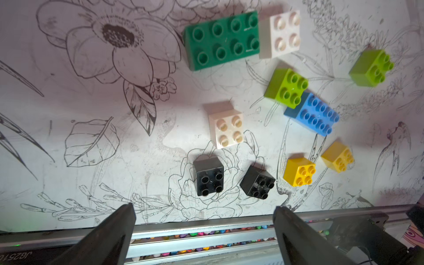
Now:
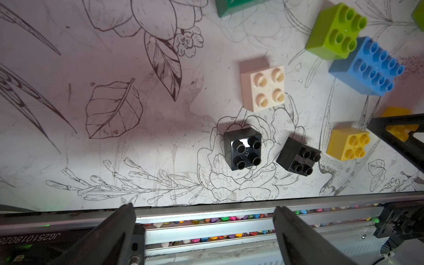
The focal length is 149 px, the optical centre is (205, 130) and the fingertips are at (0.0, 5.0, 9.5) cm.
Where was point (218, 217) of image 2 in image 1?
[187, 233]
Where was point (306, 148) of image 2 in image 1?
[263, 177]
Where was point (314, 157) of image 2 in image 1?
[268, 184]
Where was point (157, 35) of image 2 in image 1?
[135, 83]
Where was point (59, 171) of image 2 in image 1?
[34, 195]
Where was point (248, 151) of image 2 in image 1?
[212, 180]
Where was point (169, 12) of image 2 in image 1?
[146, 65]
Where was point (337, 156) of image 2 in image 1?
[290, 182]
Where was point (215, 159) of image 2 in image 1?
[185, 184]
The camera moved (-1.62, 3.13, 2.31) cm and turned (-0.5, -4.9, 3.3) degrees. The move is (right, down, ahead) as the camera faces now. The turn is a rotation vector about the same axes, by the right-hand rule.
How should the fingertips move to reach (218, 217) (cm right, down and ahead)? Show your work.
Match in image 1: (187, 233)
Lens distortion: small, but non-square pixels can throw off triangulation
Estimated depth: about 19.2 cm
Right of the camera: about 1.7 cm
Down from the camera: about 10.6 cm
Offset = (right, down, depth) - fingertips = (1.7, 10.6, 19.2) - (0.0, 5.0, 9.5) = (1.7, 5.6, 9.7) cm
Between the fingers? no
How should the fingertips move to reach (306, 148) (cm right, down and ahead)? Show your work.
Match in image 1: (263, 177)
Lens distortion: small
Without the rotation = (263, 177) rotated by (0.5, 4.9, -3.3) degrees = (281, 173)
Disparity in x = 281 - 306 = -25 px
Pixels from centre = 281 - 205 = 76 px
Depth = (focal length * move right - pixels from centre * move ahead) / disparity = (149 * (-1.62) - 76 * 2.31) / (-25) = (-241.38 - 175.56) / (-25) = -416.94 / (-25) = 16.7 cm
Right of the camera = (x - centre x) * depth / focal length = (306 - 205) * 16.7 / 149 = 11.3 cm
Down from the camera = (y - centre y) * depth / focal length = (148 - 130) * 16.7 / 149 = 2.0 cm
Offset = (right, down, depth) - fingertips = (11.3, 2.0, 16.7) - (0.0, 5.0, 9.5) = (11.3, -3.0, 7.2) cm
Between the fingers? no
